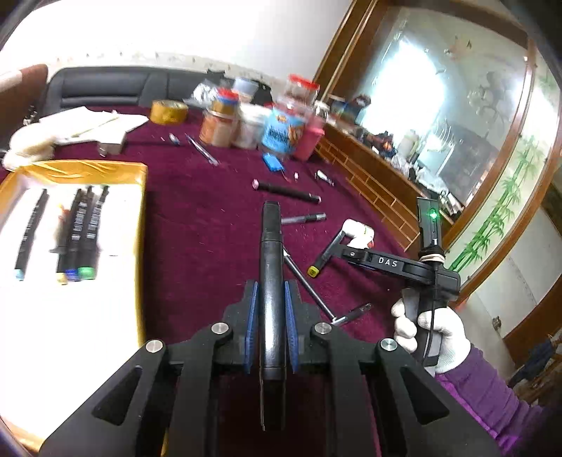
(1) From where the camera stands, is the black marker near (271, 253) or the tape roll near (169, 111) closer?
Solution: the black marker
(2) Distance of the tape roll near (169, 111) relative to the maroon tablecloth near (197, 218)? In cm, please. Round it. Don't use digits.
Solution: forty centimetres
(3) How far is the wooden ledge near (379, 176) from the black marker near (271, 253)? In cm, please. Round it. Don't use digits.
Solution: one hundred nine centimetres
